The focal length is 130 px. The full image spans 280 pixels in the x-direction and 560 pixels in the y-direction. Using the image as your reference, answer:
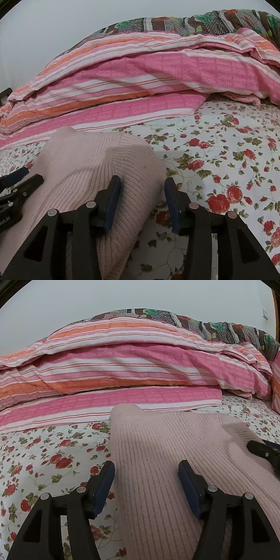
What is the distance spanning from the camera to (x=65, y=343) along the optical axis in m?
0.24

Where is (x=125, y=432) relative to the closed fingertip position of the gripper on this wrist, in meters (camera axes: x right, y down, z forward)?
(-0.023, -0.029, 0.031)

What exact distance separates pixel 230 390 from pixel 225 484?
425 millimetres

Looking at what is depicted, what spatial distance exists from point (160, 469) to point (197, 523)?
6.1 centimetres

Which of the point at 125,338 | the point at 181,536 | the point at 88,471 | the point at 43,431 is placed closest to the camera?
the point at 181,536

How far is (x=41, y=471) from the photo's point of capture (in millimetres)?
138

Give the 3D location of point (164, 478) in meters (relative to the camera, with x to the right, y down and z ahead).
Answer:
(0.021, 0.051, 0.106)

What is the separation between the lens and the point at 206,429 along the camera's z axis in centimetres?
16.5

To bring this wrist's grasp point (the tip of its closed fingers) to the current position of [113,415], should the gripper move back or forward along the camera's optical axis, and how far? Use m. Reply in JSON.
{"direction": "forward", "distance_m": 0.070}

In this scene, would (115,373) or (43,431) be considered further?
(115,373)

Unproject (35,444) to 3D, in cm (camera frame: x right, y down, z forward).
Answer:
(-19.1, 4.0, 18.4)

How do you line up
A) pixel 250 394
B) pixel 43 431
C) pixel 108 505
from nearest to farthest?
1. pixel 108 505
2. pixel 43 431
3. pixel 250 394

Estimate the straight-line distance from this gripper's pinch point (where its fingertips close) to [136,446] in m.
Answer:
0.02

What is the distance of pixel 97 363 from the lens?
0.27 meters

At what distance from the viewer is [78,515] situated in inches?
1.94

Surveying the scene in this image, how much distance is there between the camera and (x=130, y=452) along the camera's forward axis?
0.443 feet

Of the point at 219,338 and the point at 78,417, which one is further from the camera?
the point at 219,338

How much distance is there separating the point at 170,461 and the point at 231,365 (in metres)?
0.37

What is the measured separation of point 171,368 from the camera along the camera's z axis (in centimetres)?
29.8

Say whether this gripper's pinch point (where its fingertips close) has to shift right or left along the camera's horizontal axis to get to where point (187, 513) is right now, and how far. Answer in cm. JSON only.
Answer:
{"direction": "right", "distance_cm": 2.8}

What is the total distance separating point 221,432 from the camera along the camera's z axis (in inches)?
6.22

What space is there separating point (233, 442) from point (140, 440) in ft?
0.40

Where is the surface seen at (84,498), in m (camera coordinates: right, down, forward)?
(-0.035, 0.047, 0.065)

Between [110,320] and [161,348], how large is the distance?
0.18 metres

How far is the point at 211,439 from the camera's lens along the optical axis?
0.15 metres

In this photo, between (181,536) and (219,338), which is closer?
(181,536)

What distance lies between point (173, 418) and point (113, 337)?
0.23 m
